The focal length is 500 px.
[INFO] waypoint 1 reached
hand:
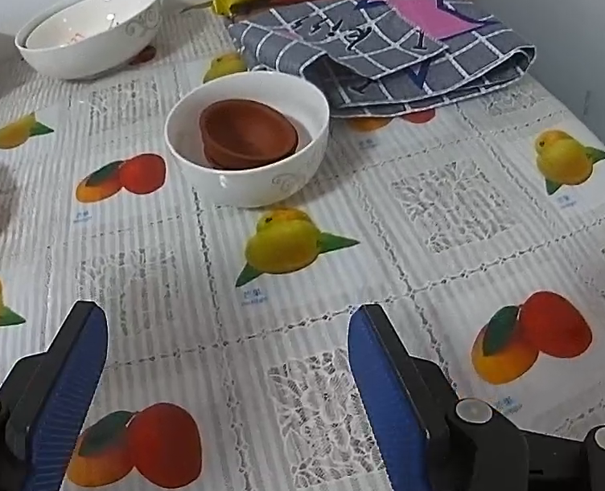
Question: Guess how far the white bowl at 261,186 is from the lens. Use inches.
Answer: 12.9 in.

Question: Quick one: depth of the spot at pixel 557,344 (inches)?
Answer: 10.9 in.

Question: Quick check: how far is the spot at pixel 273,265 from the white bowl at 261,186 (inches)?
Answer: 2.1 in.

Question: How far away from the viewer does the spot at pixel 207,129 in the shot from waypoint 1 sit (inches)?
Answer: 13.4 in.

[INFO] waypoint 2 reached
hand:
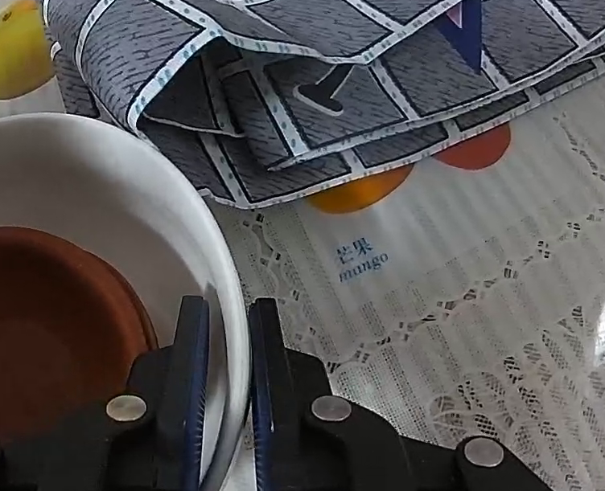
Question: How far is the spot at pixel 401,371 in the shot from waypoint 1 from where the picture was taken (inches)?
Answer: 3.8 in.

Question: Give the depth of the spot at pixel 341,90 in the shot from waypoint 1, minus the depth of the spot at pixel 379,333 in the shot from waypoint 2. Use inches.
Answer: 10.6 in.

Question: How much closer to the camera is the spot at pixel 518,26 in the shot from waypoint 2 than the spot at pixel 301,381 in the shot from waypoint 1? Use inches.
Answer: 4.8 in.

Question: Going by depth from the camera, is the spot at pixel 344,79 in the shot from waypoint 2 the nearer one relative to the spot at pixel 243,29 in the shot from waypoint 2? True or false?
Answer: False.

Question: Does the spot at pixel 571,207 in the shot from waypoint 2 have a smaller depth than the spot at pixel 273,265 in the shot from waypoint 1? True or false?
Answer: True.

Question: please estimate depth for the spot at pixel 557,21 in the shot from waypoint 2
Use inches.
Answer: 6.2 in.

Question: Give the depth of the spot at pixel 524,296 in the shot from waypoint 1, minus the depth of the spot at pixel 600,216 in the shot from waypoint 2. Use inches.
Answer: 5.8 in.

